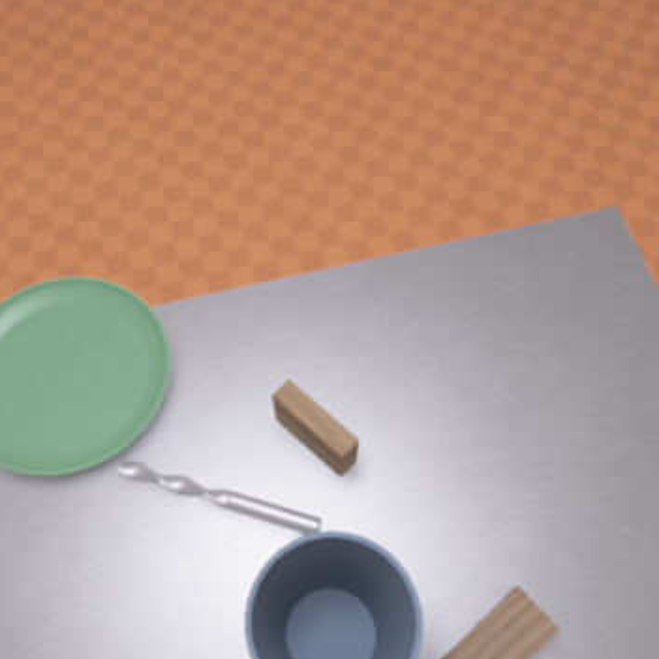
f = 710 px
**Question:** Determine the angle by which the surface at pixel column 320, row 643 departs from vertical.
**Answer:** Approx. 90°

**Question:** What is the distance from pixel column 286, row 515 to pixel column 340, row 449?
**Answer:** Approx. 55 mm

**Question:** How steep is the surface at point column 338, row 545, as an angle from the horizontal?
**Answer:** Approx. 81°

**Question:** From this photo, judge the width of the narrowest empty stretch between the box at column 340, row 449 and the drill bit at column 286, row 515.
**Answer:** Approx. 29 mm

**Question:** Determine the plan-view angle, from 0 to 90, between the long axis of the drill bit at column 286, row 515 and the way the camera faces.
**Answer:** Approx. 74°

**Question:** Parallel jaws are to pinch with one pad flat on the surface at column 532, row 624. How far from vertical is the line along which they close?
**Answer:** Approx. 0°

